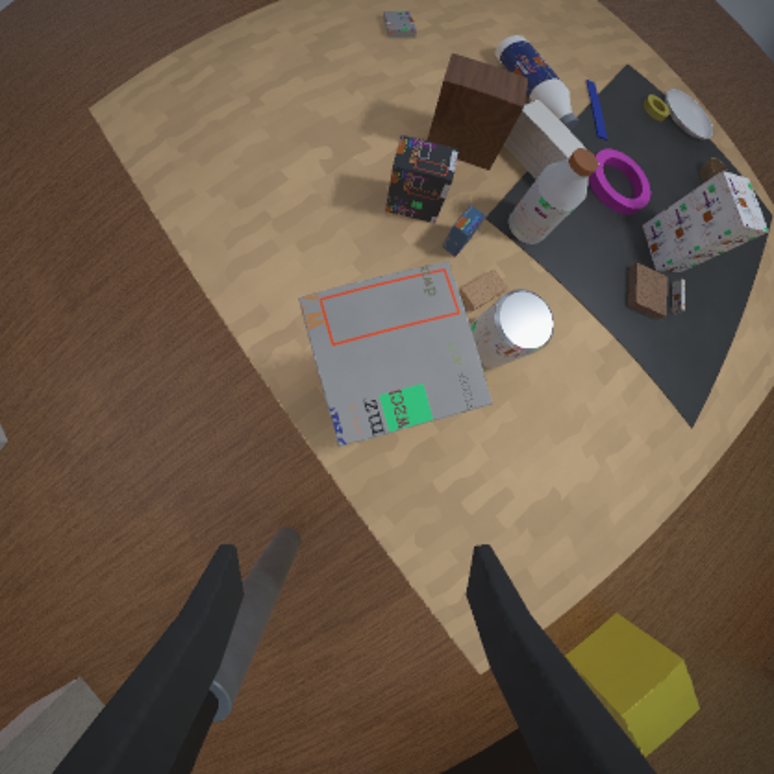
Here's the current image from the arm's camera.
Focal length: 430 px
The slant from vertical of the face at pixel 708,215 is 0 deg.
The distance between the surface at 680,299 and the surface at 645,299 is 8 cm.
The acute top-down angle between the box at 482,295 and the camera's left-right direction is 33 deg.
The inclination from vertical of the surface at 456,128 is 0 deg.
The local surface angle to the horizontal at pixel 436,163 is 0 deg.
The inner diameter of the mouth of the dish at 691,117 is 12 cm.
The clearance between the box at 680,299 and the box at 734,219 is 2 cm.
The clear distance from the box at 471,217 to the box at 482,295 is 4 cm.
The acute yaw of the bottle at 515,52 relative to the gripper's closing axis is 67 deg.
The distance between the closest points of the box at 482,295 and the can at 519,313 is 1 cm.
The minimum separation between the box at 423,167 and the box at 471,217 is 3 cm.
